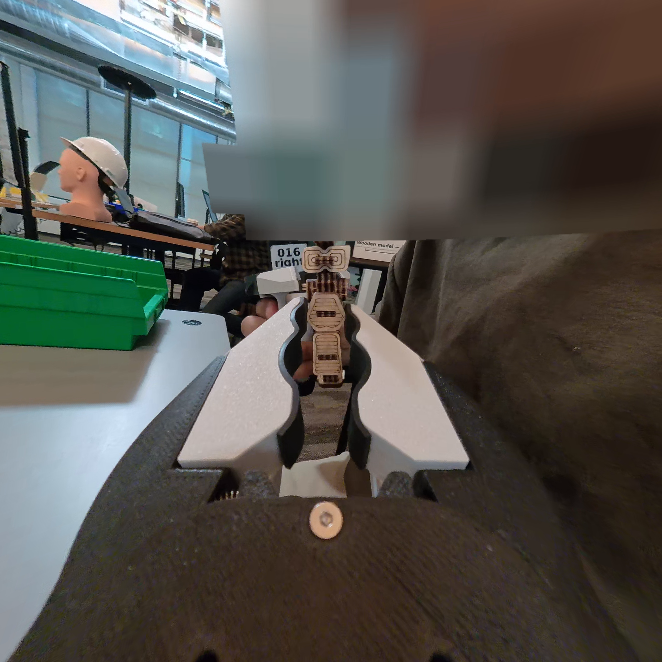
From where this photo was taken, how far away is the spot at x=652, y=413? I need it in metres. 0.122
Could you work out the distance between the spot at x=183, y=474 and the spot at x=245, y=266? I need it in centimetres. 209.3
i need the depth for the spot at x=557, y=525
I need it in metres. 0.053
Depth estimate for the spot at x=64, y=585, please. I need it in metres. 0.046
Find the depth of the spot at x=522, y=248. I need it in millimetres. 199
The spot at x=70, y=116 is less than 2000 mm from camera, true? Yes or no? no
